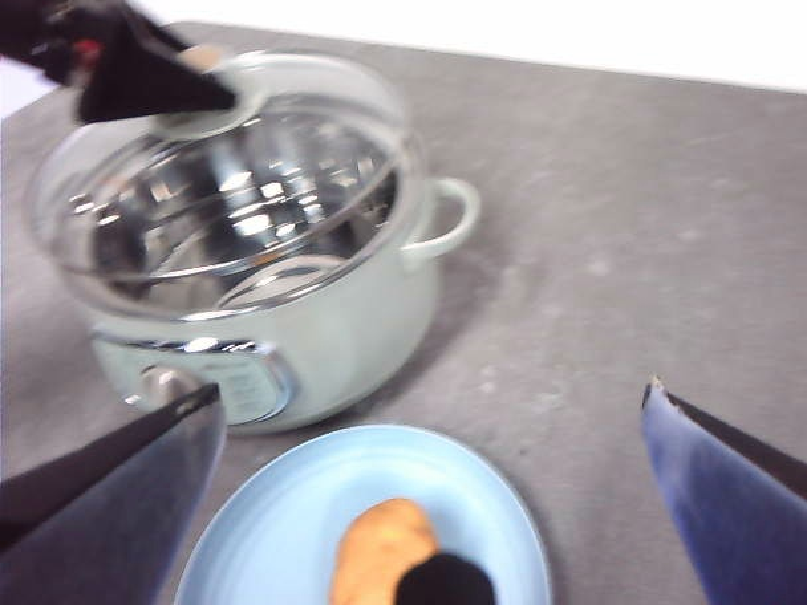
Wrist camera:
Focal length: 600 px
Which arrow key, right or left, moves a cursor on this image from the potato toward the lid? Return JSON.

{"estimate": "left"}

If the camera were centred on the lid and should pan to centre the potato, which pan direction would be an error, right or left? Return JSON.

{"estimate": "left"}

Would it be correct to say the lid sits farther from the lens than the potato? Return JSON.

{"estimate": "yes"}

